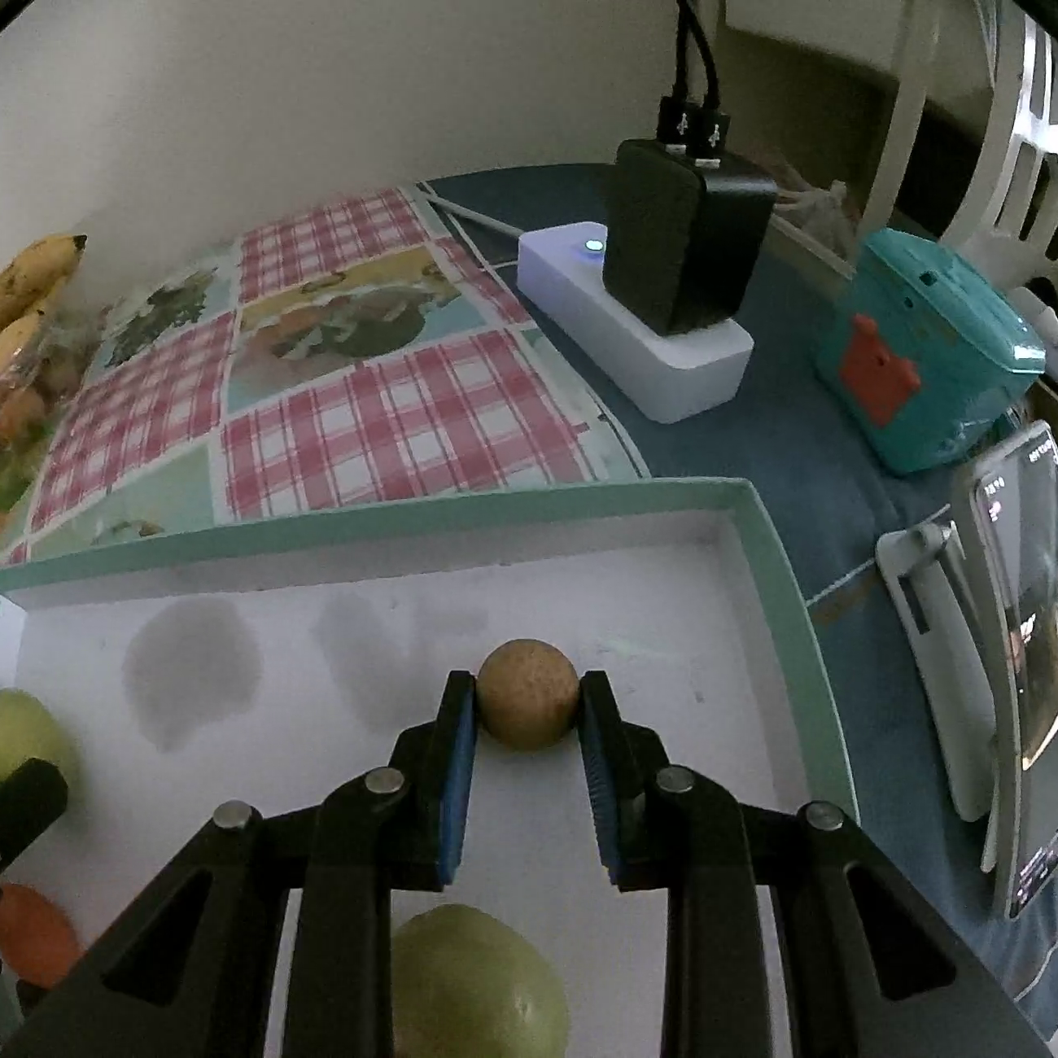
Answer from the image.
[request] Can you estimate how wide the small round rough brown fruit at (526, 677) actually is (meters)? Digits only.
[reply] 0.023
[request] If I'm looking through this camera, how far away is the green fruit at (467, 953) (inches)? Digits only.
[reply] 2.9
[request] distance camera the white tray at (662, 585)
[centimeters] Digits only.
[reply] 14.1
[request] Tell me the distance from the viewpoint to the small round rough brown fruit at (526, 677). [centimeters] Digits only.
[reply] 11.0
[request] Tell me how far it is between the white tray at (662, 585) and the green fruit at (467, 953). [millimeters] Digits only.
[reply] 109
